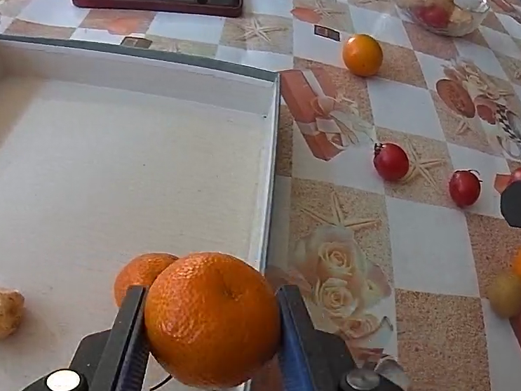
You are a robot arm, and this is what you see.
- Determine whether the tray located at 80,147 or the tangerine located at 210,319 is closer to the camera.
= tangerine
